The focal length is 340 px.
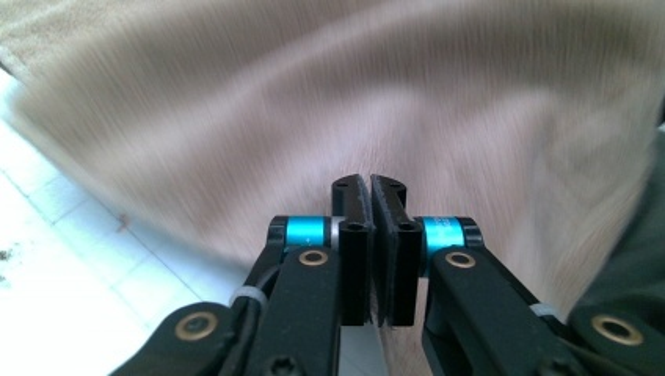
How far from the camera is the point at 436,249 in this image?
79 mm

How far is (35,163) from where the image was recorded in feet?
0.573

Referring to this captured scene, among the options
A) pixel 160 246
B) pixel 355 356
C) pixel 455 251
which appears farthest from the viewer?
pixel 160 246

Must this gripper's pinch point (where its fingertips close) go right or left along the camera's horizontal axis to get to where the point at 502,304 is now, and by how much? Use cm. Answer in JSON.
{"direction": "right", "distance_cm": 2.0}

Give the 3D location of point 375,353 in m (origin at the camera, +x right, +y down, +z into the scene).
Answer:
(0.016, 0.062, 0.126)

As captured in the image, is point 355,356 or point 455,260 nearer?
point 455,260

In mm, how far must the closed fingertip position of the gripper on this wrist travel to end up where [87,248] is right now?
127

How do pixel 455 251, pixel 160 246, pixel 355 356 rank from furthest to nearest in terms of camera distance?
pixel 160 246, pixel 355 356, pixel 455 251

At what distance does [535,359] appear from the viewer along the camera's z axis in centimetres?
4.8

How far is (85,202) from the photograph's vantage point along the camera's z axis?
16.3cm

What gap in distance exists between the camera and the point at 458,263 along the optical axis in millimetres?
71

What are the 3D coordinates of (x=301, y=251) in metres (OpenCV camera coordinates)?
(-0.007, 0.014, 0.074)

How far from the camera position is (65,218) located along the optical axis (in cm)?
15.8

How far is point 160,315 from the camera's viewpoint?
136mm

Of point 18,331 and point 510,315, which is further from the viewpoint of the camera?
point 18,331

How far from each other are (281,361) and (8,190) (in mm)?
193

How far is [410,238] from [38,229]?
0.172 metres

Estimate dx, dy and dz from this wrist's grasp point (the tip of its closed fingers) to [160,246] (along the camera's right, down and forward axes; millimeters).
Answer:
(-87, 19, 39)

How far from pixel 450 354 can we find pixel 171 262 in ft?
0.407

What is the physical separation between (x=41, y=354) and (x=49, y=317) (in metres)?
0.014

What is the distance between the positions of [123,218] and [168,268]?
0.120 feet

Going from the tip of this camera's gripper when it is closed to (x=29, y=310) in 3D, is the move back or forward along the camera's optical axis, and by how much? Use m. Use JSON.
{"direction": "forward", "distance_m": 0.023}

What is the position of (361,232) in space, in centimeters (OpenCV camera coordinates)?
(0.7, 1.0, 7.8)

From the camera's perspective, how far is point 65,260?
147 millimetres

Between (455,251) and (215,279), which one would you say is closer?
(455,251)

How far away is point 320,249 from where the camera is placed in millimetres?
75
